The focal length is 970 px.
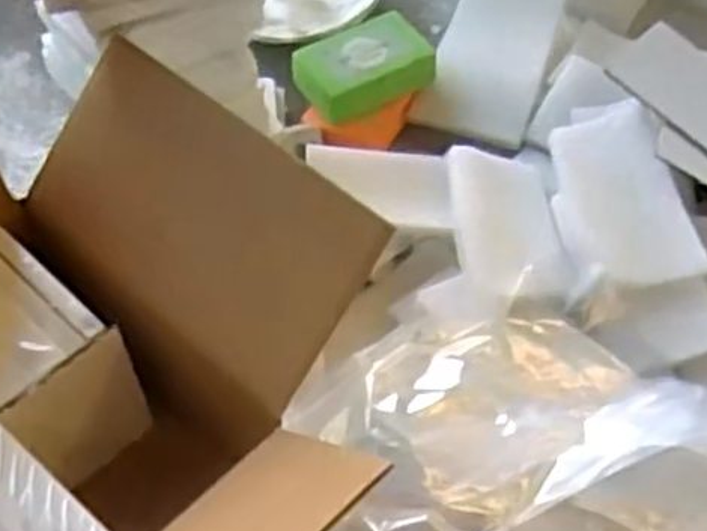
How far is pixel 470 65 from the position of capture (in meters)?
0.728

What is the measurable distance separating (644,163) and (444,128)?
177mm

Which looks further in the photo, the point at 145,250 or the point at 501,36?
the point at 501,36

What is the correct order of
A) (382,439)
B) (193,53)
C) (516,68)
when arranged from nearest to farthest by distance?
1. (382,439)
2. (193,53)
3. (516,68)

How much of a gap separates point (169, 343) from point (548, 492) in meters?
0.211

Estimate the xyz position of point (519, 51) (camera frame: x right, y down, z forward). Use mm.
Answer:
(124, -159, 720)

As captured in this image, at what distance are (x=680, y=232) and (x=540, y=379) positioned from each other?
5.00 inches

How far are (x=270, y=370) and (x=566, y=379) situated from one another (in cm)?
18.1

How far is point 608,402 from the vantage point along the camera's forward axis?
21.44 inches

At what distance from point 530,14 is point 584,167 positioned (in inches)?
6.80

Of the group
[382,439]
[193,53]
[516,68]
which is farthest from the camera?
[516,68]

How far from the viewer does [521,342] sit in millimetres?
568

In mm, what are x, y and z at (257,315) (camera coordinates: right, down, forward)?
(-47, 25, 483)

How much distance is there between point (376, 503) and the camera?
482mm

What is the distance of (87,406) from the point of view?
0.529 m

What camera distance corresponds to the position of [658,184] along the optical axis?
59.2 cm

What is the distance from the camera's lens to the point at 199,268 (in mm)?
502

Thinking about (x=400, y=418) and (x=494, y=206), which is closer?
(x=400, y=418)

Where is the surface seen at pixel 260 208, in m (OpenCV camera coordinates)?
(-0.046, -0.028, 0.485)

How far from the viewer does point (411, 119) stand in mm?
731

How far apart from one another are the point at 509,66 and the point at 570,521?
0.358 m

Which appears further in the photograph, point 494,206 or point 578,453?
point 494,206

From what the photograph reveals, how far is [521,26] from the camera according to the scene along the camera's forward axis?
72.7 cm
